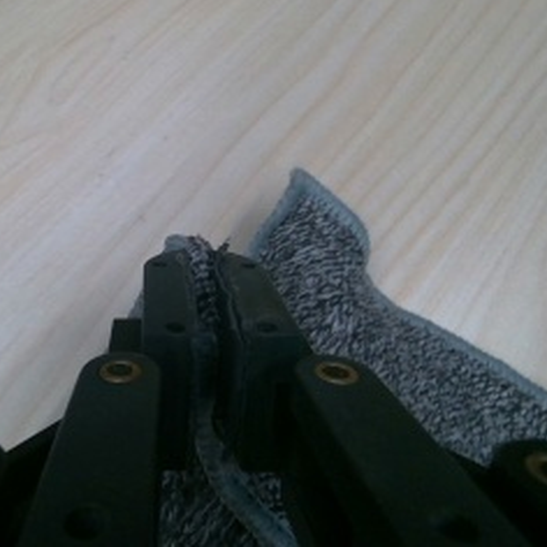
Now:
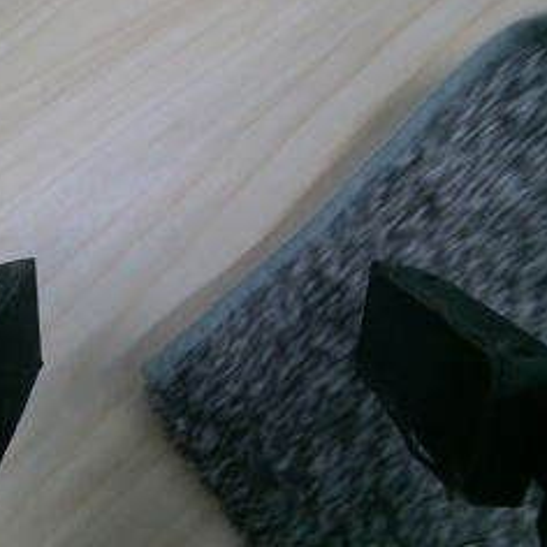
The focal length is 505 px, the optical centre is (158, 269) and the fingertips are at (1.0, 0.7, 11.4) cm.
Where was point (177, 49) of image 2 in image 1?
[41, 196]
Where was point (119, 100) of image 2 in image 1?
out of view
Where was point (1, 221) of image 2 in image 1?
out of view
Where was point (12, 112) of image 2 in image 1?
out of view
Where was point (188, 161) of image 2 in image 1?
[57, 297]
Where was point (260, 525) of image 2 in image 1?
out of view
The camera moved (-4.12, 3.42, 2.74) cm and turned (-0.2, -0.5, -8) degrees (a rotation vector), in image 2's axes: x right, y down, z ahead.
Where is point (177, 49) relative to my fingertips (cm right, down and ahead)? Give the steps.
Match in image 1: (41, 196)
Lens distortion: small
With the camera's turn undone = (41, 196) rotated by (0.2, 0.5, 8) degrees = (57, 179)
Shift in y = 179 − 49 = 130 px
Pixels from centre = 179 − 269 = -90 px
Depth = (focal length × move down − pixels from centre × move ahead) / shift = (505 × 3.42 − (-90) × 2.74) / 130 = (1727.1 − (-246.6)) / 130 = 1973.7 / 130 = 15.2 cm
Right of the camera = (x − centre x) × depth / focal length = (177 − 158) × 15.2 / 505 = 0.6 cm
Down from the camera = (y − centre y) × depth / focal length = (49 − 269) × 15.2 / 505 = -6.6 cm
From the fingertips = (right, down, depth) − fingertips = (0.6, -6.6, 15.2) − (1.0, 0.7, 11.4) = (-0.4, -7.3, 3.8) cm
Between the fingers? no
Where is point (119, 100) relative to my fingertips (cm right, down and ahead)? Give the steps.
Match in image 1: out of view, so can't triangulate
Depth ≈ 14.5 cm
Right of the camera = (x − centre x) × depth / focal length = (119 − 158) × 14.5 / 505 = -1.1 cm
Down from the camera = (y − centre y) × depth / focal length = (100 − 269) × 14.5 / 505 = -4.9 cm
From the fingertips = (right, down, depth) − fingertips = (-1.1, -4.9, 14.5) − (1.0, 0.7, 11.4) = (-2.1, -5.6, 3.1) cm
Between the fingers? no
